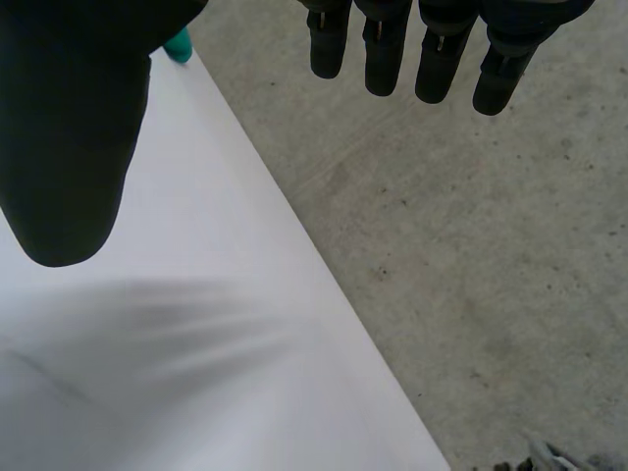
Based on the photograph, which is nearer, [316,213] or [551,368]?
[551,368]

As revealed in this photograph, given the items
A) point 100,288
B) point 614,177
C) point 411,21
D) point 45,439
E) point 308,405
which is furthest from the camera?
point 411,21

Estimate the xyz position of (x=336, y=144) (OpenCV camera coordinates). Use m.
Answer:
(0.045, -0.156, 0.690)

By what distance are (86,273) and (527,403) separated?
1.894 ft

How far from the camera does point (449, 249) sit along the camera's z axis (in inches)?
23.57

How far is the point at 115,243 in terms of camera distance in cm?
26.1

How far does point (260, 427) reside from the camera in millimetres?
269

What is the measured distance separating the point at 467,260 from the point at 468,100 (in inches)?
10.01

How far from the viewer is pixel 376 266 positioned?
2.098 ft

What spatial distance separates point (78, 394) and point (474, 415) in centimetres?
55.0

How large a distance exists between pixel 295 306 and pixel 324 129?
0.377 m

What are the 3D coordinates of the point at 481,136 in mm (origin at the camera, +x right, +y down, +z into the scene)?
(265, -149, 599)

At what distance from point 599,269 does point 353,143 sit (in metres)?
0.410

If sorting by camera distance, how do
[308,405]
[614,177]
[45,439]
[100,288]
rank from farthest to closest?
[614,177], [308,405], [100,288], [45,439]

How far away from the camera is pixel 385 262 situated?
63.5 cm

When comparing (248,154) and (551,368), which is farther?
(248,154)

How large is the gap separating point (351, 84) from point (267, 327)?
1.625 feet

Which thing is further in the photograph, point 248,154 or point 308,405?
point 248,154

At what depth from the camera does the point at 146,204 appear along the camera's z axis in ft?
1.049

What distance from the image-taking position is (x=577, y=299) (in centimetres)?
52.8

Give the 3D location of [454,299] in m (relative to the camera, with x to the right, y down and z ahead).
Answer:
(0.220, 0.103, 0.588)

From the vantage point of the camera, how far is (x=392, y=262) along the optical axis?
63.0cm

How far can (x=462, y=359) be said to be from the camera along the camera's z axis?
1.886 ft
